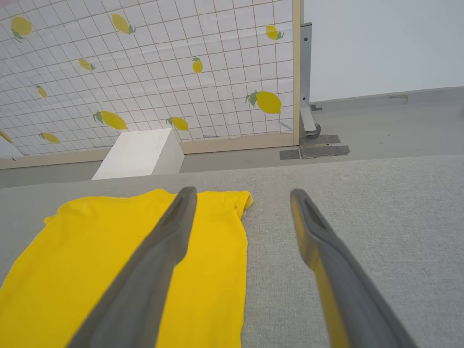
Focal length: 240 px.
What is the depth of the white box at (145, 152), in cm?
85.8
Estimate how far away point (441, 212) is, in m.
0.27
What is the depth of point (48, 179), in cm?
104.0
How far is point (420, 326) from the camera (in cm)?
19.9
